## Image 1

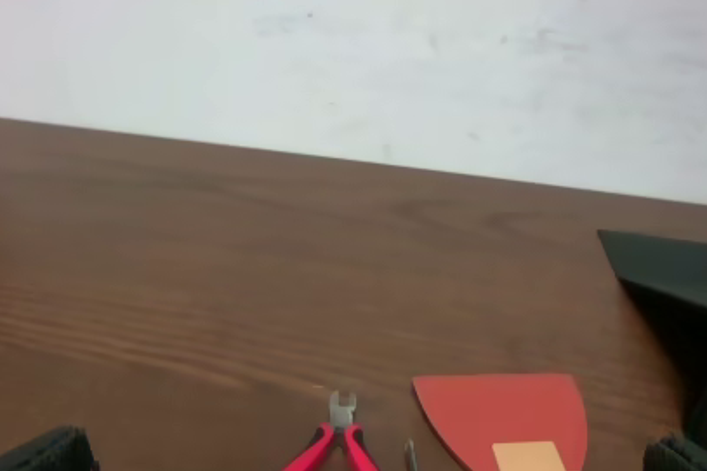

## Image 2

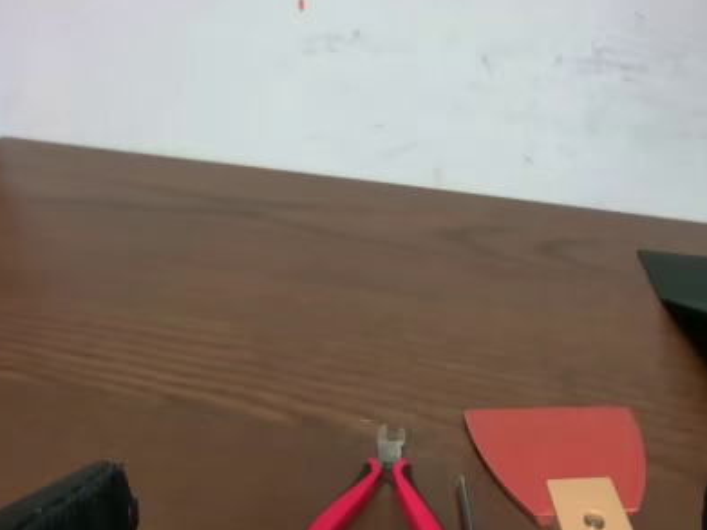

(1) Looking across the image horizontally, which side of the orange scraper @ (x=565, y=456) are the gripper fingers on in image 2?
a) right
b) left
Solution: b)
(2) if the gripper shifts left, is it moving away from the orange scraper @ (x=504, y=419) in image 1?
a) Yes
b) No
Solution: a)
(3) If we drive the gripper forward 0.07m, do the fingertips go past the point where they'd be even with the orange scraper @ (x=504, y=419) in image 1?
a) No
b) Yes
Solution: a)
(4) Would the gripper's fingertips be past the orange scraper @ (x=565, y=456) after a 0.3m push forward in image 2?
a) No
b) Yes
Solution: b)
